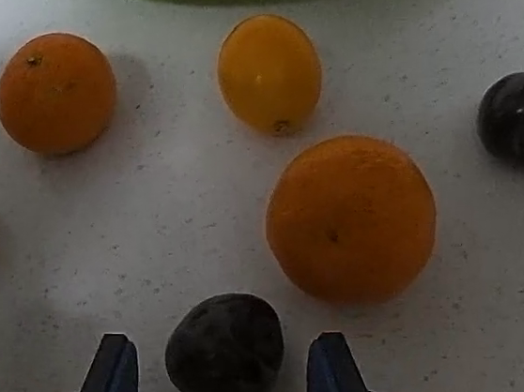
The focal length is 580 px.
Determine the physical width of the orange at (351, 215).
roughly 1.5 inches

Any idea how far the black fruit at (225, 351) is from the orange at (351, 215)?
roughly 1.6 inches

